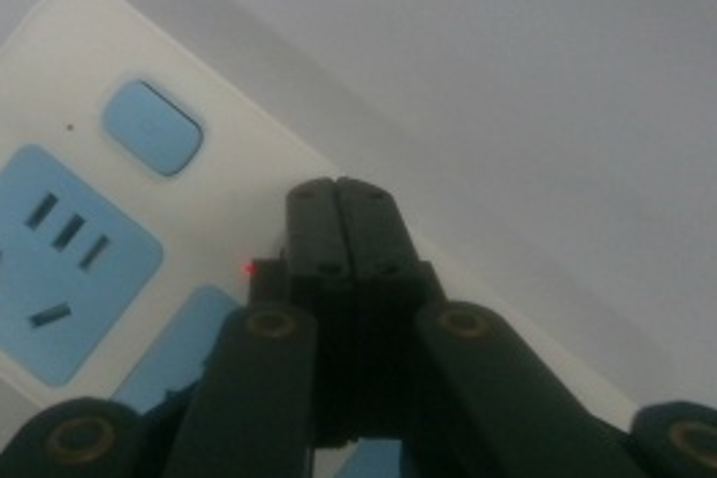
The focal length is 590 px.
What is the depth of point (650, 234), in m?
0.14
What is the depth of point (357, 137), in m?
0.14
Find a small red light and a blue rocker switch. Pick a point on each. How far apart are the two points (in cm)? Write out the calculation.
Small red light: pixel (248, 267), depth ≈ 10.7 cm
Blue rocker switch: pixel (150, 129), depth ≈ 10.5 cm
Difference in the image plane ≈ 3.0 cm
Depth difference = 10.7 - 10.5 = 0.2 cm
Distance = sqrt(difference in the image plane^2 + depth difference^2) = sqrt(3.0^2 + 0.2^2) = 3.0 cm
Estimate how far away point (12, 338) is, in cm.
10.9
